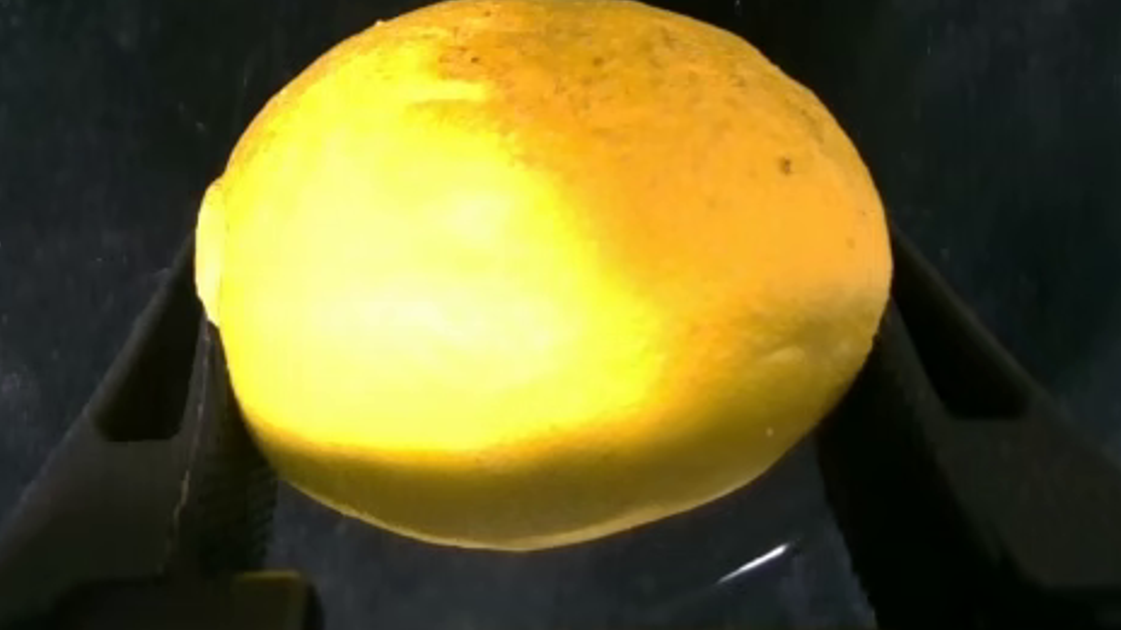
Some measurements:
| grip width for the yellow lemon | 6.8 cm |
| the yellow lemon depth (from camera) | 6.4 cm |
